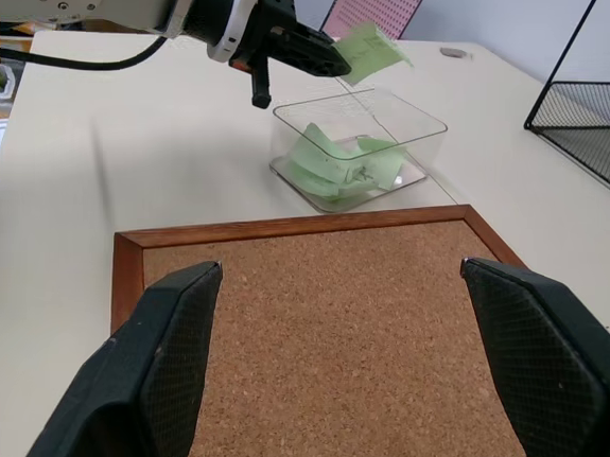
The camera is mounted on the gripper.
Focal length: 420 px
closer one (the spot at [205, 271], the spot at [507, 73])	the spot at [205, 271]
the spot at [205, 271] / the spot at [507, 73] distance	78.4 cm
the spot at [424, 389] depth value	22.4 cm
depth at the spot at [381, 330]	25.1 cm
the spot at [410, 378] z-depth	22.8 cm
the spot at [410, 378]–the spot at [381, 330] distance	3.3 cm
